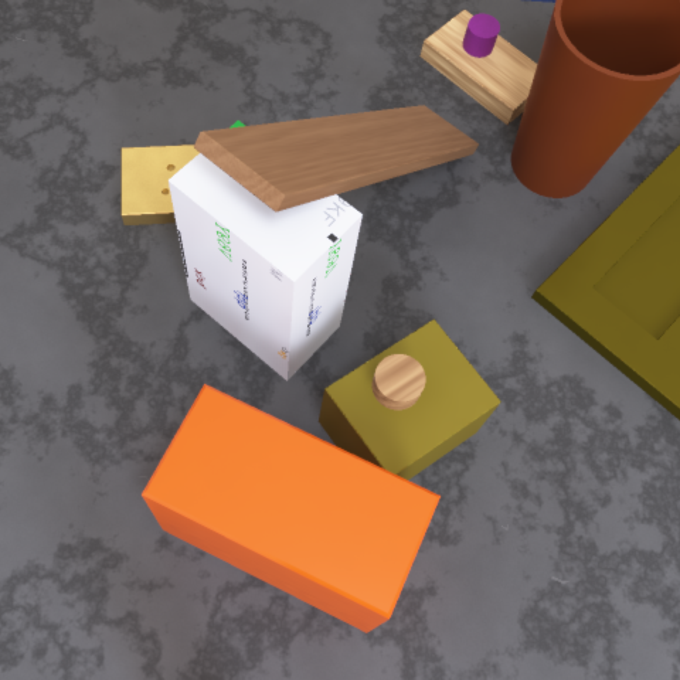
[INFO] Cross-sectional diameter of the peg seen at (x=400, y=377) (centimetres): 2.3 cm
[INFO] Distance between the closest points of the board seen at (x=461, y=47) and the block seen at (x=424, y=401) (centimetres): 16.6 cm
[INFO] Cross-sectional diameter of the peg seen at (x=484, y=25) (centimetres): 1.9 cm
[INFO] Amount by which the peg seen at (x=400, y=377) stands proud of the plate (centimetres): 1.2 cm
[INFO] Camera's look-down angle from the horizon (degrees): 66°
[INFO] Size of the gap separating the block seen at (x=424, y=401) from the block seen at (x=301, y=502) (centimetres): 0.6 cm
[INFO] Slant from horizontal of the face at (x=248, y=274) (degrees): 90°
